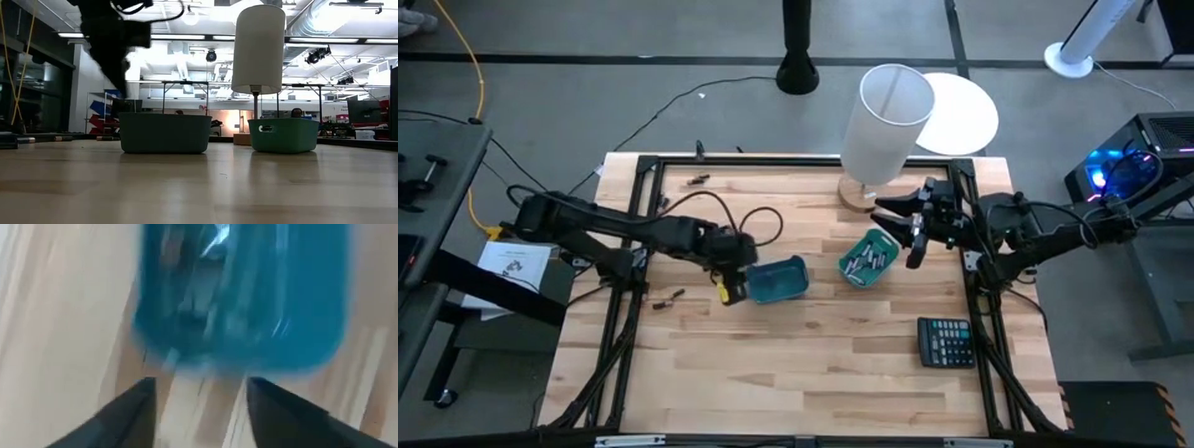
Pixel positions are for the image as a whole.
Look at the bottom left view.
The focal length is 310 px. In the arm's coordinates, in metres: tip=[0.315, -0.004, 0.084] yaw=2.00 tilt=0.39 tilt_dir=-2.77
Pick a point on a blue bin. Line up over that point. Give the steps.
Blue bin: pixel (243, 269)
Where the gripper would land: (190, 373)
Gap right in the picture ≈ 0.034 m
Gap up in the picture ≈ 0.069 m
Picture right, in the arm's axes = (cos(yaw), sin(yaw)) = (cos(2.00), sin(2.00)) = (-0.416, 0.909)
Picture up, in the arm's axes = (-sin(yaw), cos(yaw)) = (-0.909, -0.416)
Move = gap right × picture right + gap up × picture up = 0.034 × (-0.416, 0.909) + 0.069 × (-0.909, -0.416) = (-0.077, 0.002) m
Target = tip + move = (0.315, -0.004) + (-0.077, 0.002) = (0.238, -0.002) m
Distance to move = √((-0.077)² + 0.002²) = 0.077 m
Lined up already (within 0.02 m)? 0.077 ≥ 0.02, so no
